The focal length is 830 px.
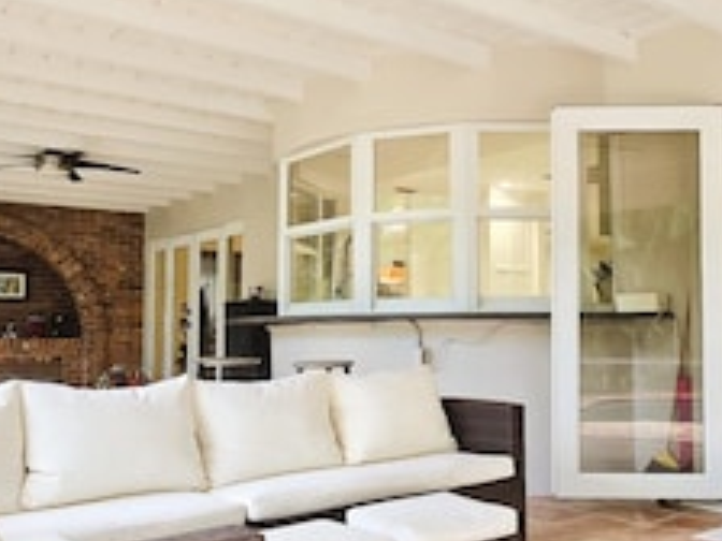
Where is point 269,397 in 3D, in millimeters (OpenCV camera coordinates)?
(-331, 497, 3274)

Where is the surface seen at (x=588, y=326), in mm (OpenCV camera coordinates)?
(1252, 307, 4357)

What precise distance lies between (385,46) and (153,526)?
130 inches

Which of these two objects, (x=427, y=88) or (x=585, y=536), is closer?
(x=585, y=536)

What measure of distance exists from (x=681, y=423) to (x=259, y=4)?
3.01m

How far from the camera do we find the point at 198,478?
9.69 ft

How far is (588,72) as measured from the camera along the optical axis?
15.9 feet

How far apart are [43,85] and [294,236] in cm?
188

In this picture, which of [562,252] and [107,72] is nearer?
[562,252]

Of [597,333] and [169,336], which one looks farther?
[169,336]

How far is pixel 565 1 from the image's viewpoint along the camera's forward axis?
14.0 ft

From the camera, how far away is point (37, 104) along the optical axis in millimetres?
6025

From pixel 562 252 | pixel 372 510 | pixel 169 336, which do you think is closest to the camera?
pixel 372 510

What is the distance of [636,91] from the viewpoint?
183 inches

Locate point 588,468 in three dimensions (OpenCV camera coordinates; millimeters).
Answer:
(1222, 1052, 4232)

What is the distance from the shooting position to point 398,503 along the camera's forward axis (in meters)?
2.69

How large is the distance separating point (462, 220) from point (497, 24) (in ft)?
3.83

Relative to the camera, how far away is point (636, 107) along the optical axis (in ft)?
14.2

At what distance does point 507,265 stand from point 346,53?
64.9 inches

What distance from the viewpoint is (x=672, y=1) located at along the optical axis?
393 centimetres

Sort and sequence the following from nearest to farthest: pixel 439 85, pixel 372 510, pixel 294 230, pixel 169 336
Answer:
pixel 372 510, pixel 439 85, pixel 294 230, pixel 169 336

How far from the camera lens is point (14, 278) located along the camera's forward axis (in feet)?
34.6

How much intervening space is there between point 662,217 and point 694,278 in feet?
1.29
